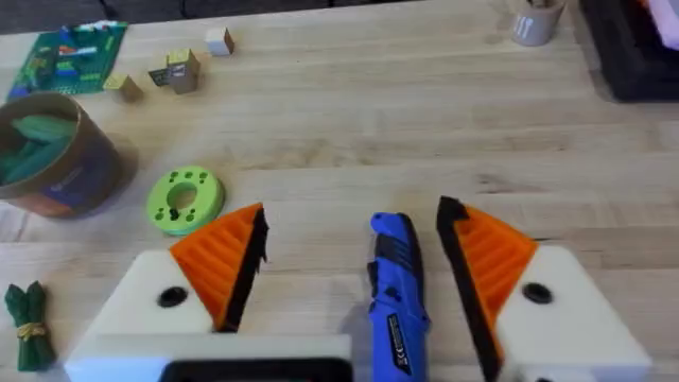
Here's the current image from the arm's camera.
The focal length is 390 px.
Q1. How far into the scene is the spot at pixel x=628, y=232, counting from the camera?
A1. approximately 16.3 inches

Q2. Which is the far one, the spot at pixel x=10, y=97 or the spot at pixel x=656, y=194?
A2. the spot at pixel x=10, y=97

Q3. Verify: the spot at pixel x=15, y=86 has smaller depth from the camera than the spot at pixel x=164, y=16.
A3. yes

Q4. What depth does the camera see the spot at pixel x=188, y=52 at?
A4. approximately 22.9 inches

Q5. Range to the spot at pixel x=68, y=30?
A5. approximately 26.4 inches

